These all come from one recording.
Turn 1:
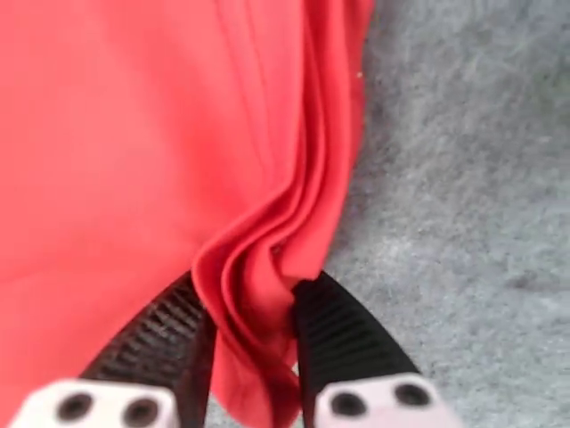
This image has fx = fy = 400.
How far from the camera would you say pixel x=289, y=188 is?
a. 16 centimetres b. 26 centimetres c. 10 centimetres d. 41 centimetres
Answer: c. 10 centimetres
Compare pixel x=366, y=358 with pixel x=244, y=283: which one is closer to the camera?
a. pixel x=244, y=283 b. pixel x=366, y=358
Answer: b. pixel x=366, y=358
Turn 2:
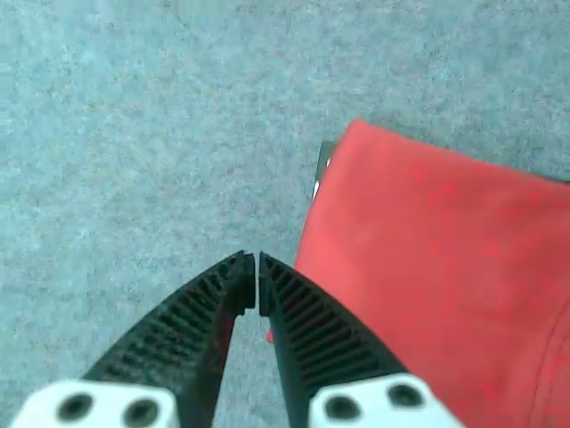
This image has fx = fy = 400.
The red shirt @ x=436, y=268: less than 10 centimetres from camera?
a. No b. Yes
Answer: a. No
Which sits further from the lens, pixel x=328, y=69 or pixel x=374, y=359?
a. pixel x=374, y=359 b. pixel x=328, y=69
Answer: b. pixel x=328, y=69
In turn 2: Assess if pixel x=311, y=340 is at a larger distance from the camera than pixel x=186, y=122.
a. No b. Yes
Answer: a. No
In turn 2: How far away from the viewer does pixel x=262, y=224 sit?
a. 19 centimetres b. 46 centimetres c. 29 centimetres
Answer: c. 29 centimetres
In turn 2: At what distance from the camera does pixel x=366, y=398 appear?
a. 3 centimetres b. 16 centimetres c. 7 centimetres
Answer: c. 7 centimetres
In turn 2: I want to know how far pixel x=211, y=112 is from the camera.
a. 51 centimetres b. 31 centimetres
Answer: b. 31 centimetres
